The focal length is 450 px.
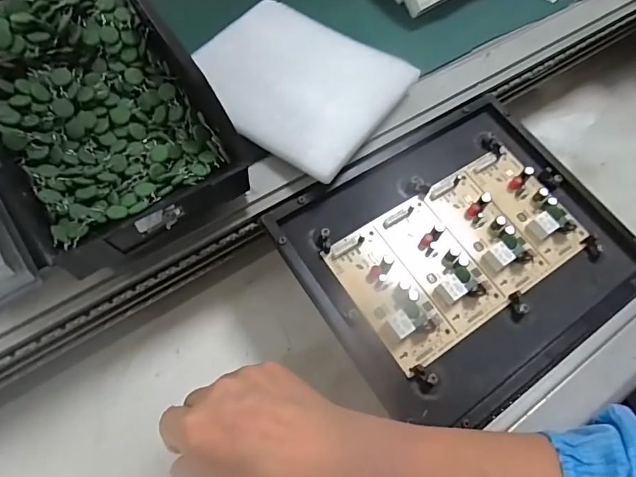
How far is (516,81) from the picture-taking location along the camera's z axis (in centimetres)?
49.5

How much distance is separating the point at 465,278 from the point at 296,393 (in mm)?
179

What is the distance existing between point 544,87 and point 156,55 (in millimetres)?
519

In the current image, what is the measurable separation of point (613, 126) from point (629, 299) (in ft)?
1.082

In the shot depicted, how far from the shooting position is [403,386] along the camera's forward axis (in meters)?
0.348

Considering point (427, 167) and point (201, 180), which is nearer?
point (201, 180)

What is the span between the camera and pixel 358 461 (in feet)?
0.804

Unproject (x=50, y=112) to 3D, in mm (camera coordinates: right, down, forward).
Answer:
(-204, -96, 341)

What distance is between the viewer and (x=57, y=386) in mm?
416

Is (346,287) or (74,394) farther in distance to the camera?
(74,394)

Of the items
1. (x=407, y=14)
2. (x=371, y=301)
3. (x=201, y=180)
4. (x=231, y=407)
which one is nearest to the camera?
(x=231, y=407)

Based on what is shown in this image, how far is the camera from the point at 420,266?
389 millimetres

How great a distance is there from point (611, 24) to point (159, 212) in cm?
56.8

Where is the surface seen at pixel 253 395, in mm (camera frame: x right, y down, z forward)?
(-38, 93, 267)

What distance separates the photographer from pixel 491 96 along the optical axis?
0.465 meters

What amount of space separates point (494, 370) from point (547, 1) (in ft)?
1.515

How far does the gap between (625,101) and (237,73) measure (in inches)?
21.56

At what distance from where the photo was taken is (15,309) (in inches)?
13.73

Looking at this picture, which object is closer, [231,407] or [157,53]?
[231,407]

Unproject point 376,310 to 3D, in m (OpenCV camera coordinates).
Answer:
(0.048, 0.059, 0.369)

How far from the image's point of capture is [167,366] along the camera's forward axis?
43.6cm

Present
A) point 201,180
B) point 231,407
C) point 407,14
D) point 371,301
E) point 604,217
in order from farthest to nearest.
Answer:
point 407,14
point 604,217
point 371,301
point 201,180
point 231,407

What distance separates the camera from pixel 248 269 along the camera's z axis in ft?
1.615
